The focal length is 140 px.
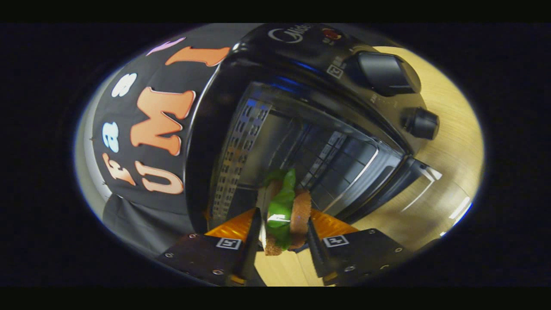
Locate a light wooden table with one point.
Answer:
[451, 129]

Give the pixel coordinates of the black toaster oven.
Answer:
(301, 86)

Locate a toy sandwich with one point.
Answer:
(286, 211)

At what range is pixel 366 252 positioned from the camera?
1.81 inches
